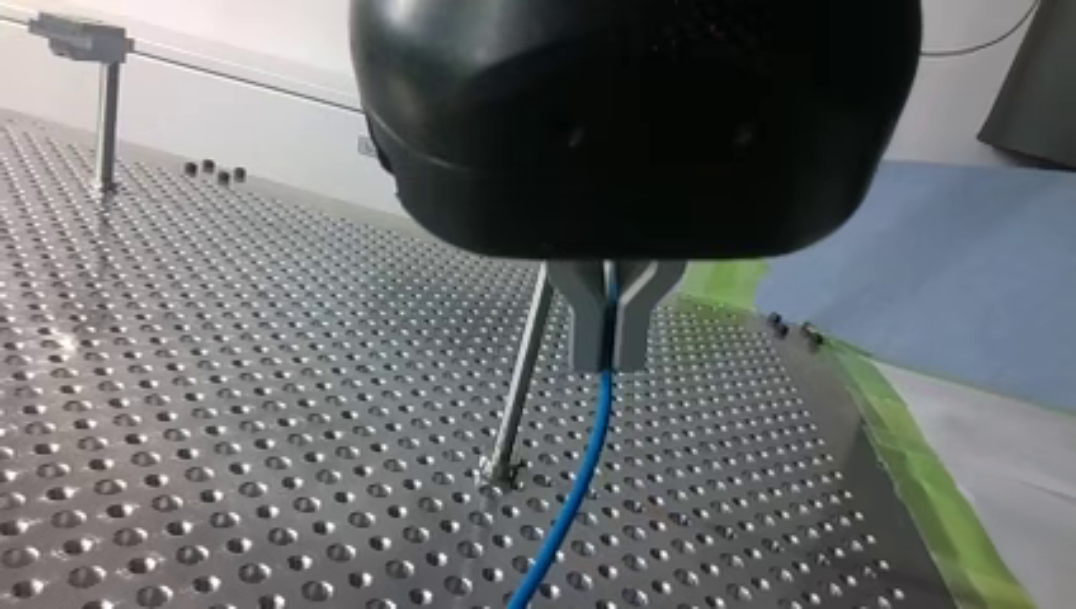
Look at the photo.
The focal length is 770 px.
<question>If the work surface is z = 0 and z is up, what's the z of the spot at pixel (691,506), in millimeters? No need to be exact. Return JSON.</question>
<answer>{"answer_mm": 0}</answer>
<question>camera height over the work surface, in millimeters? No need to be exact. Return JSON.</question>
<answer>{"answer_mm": 166}</answer>
